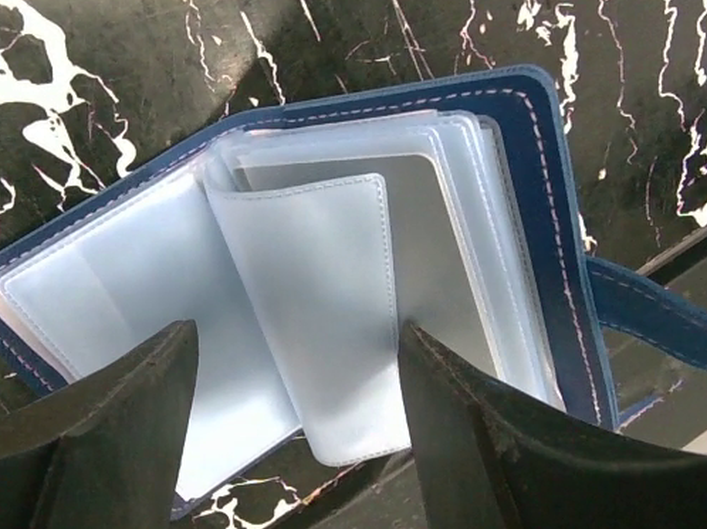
[INFO] closer to viewer the point at [423, 433] vs the point at [384, 474]: the point at [423, 433]
